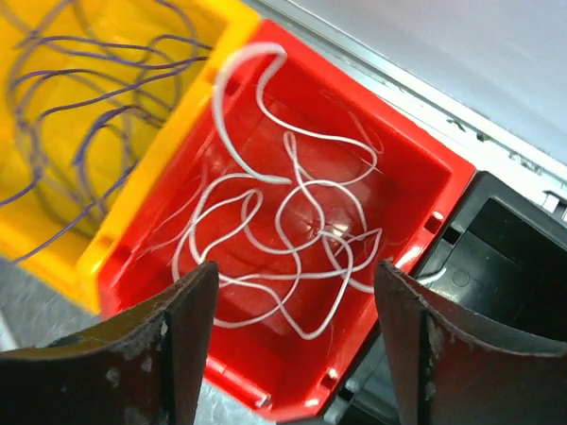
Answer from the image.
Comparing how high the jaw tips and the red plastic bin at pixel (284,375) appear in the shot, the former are higher.
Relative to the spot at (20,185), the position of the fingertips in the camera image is lower.
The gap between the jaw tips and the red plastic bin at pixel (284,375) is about 9.9 cm.
